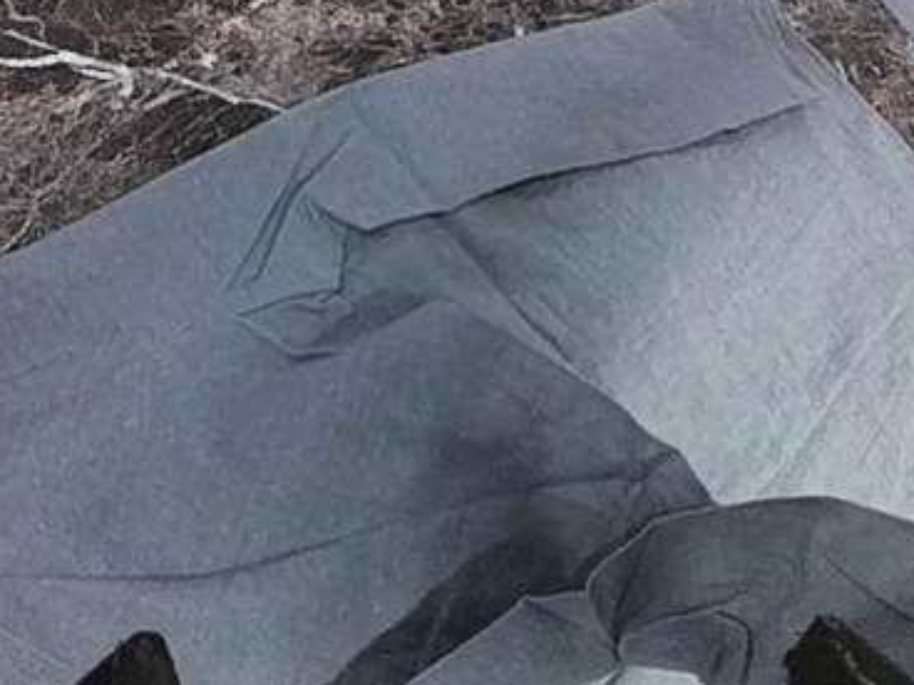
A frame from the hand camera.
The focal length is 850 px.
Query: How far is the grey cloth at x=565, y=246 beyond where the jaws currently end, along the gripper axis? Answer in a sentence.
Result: The gripper's remaining advance to be level with the grey cloth at x=565, y=246 is 29 cm.
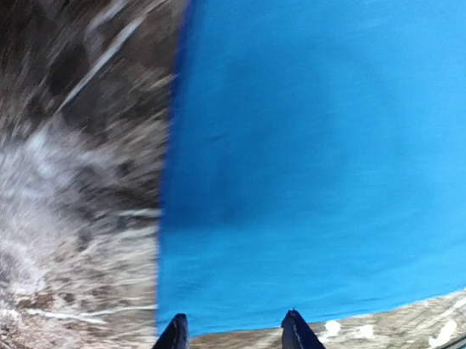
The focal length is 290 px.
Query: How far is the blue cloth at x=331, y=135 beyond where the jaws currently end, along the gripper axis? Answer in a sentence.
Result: The gripper's remaining advance to be level with the blue cloth at x=331, y=135 is 5 cm.
